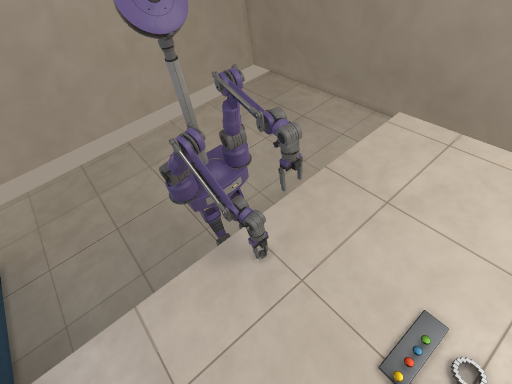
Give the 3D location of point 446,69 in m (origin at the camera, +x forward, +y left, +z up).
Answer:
(2.484, -1.694, 1.089)

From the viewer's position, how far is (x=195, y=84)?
13.654ft

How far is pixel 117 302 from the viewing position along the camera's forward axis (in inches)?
81.03

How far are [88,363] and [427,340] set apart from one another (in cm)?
122.7

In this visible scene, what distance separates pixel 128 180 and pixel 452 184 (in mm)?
2854

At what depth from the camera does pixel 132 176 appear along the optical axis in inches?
119.87

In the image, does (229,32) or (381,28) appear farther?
(229,32)

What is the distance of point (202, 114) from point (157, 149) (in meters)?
0.819

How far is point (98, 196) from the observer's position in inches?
113.90

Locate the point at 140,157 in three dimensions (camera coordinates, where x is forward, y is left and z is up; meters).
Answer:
(3.267, 1.351, 0.403)

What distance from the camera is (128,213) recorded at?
2668mm

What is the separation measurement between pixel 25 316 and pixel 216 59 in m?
3.753

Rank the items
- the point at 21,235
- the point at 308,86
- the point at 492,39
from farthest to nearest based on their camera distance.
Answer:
1. the point at 308,86
2. the point at 21,235
3. the point at 492,39

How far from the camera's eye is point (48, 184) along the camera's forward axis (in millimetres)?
3145

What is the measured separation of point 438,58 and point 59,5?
366.9 centimetres

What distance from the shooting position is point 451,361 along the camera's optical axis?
0.917 metres

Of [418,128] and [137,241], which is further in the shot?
[137,241]

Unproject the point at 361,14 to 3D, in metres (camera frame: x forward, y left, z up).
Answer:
(2.807, -1.060, 1.783)

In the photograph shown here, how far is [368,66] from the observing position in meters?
3.053

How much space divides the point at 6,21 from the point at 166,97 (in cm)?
174.6

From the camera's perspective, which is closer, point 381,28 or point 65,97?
point 381,28

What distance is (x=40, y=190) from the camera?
3.089m

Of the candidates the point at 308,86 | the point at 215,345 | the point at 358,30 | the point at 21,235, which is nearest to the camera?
the point at 215,345
